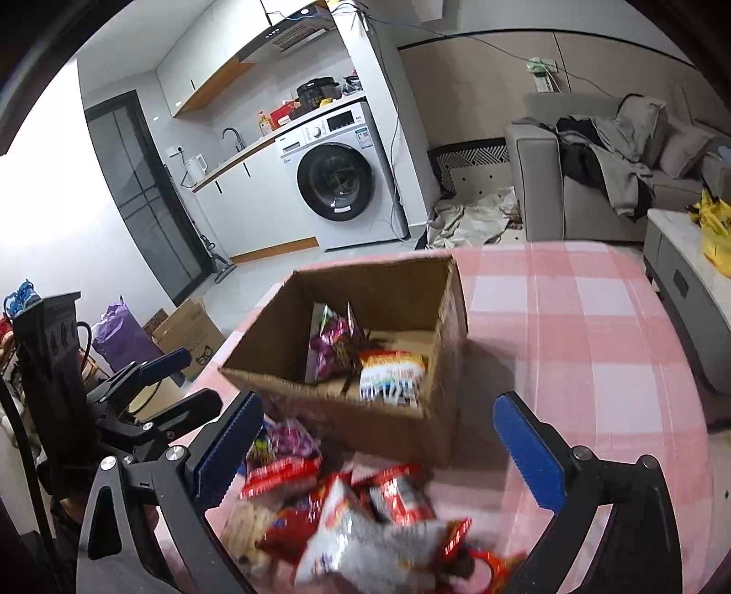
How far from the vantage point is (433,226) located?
1.696 m

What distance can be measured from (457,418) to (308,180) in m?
1.787

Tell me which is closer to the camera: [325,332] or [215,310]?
[325,332]

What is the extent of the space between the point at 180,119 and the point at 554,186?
10.668 ft

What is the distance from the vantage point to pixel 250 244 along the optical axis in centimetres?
239.1

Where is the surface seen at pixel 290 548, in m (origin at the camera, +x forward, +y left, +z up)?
(0.155, 0.069, -0.183)

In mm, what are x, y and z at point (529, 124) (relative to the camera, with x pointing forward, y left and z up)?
(1211, -915, 1152)

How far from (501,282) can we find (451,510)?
0.317 meters

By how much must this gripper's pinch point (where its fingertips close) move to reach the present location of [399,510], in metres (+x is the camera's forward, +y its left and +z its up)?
(0.047, -0.015, -0.112)

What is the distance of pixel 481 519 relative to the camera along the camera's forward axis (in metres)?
0.171

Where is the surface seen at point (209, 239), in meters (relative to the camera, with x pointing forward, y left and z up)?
(2.422, 1.733, 0.784)

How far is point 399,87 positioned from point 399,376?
71.15 inches

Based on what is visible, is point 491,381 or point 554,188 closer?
point 491,381

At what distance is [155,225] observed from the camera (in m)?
1.914

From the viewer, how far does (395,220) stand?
5.623ft

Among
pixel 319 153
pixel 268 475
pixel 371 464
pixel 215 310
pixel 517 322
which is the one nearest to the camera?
pixel 268 475

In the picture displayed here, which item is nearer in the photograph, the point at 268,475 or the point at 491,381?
the point at 268,475

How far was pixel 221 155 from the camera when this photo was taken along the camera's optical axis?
2.313 m

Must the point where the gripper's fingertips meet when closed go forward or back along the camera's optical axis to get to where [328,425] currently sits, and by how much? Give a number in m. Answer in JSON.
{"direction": "forward", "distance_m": 0.085}

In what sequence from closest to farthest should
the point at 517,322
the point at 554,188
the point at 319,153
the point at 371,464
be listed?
the point at 371,464, the point at 517,322, the point at 554,188, the point at 319,153

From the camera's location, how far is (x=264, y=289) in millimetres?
1935

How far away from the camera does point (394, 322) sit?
34.9 centimetres

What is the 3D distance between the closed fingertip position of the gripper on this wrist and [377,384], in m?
0.126

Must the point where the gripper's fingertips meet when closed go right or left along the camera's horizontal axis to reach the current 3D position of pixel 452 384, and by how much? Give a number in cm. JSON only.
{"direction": "right", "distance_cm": 5.9}

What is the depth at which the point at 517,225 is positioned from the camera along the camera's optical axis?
149.0cm

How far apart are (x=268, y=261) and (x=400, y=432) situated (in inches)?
97.09

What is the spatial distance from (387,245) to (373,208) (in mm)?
273
